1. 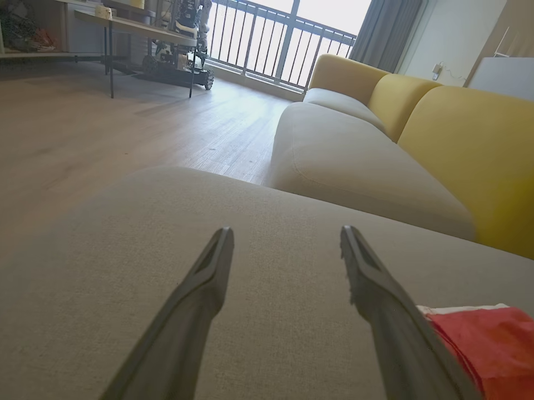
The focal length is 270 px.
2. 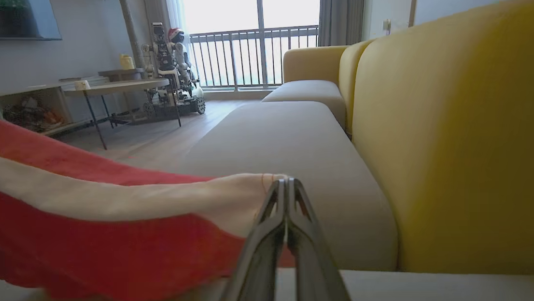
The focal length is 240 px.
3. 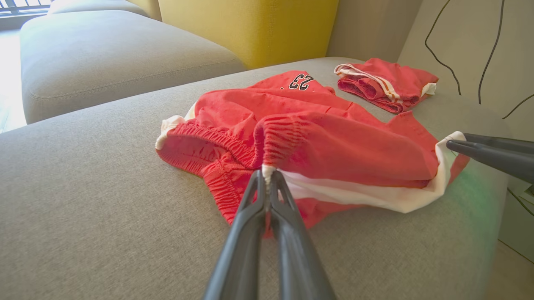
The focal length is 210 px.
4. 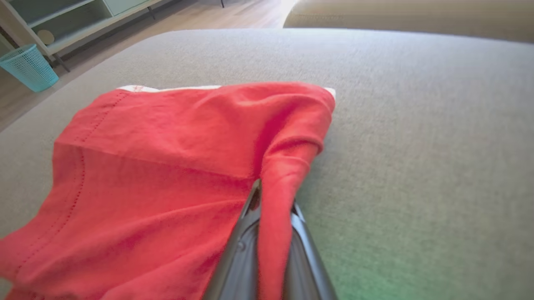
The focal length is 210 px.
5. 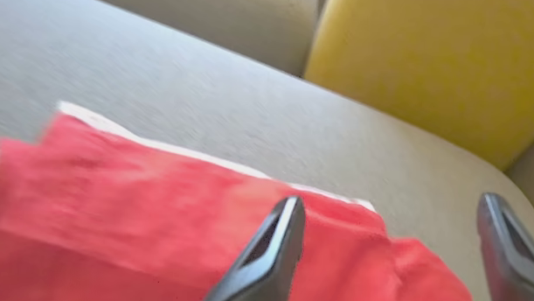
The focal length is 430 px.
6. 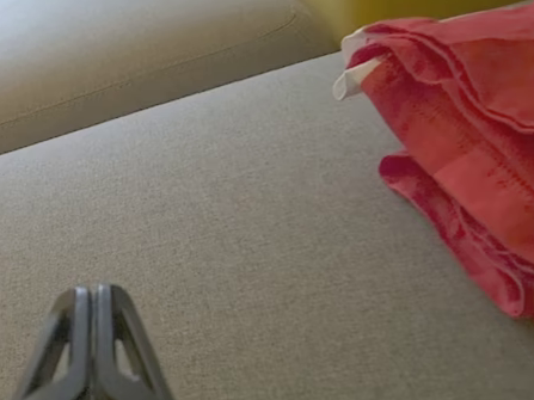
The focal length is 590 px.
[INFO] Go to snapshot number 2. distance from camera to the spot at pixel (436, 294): 0.24 m
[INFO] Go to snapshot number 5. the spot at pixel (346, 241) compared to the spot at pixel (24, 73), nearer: The spot at pixel (346, 241)
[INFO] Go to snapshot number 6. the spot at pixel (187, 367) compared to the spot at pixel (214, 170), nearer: The spot at pixel (187, 367)
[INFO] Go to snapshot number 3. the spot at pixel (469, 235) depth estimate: 0.20 m
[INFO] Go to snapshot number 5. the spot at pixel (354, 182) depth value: 0.33 m
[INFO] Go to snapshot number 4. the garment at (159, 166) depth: 0.12 m
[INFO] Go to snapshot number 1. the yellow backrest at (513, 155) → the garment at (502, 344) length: 0.71 m
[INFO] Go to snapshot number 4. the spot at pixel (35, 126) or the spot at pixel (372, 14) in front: The spot at pixel (35, 126)
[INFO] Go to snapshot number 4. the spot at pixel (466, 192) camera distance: 0.11 m
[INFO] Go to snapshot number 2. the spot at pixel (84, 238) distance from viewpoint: 0.19 m
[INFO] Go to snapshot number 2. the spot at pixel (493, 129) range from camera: 0.27 m
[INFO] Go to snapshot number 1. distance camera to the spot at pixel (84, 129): 1.33 m
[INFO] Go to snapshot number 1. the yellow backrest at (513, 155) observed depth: 0.68 m
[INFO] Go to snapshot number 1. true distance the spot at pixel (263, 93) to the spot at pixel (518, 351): 3.18 m
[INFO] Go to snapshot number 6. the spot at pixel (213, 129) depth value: 0.37 m
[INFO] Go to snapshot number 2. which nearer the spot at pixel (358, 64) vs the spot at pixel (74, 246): The spot at pixel (74, 246)
